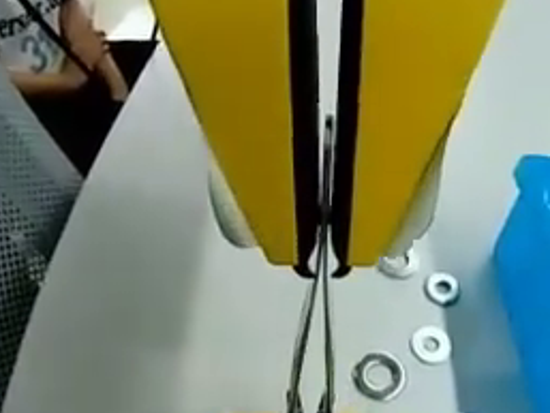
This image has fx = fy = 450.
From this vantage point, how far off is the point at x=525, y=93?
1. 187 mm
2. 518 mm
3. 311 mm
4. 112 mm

3

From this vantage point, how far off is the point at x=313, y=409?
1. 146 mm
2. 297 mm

1

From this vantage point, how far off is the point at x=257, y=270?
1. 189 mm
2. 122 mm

1

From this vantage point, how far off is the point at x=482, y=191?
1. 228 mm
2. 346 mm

1

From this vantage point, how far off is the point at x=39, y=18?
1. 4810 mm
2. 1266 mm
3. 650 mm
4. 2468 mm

3

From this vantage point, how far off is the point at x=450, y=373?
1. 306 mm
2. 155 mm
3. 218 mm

2

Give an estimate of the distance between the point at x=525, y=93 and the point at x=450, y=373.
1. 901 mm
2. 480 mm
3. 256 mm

3

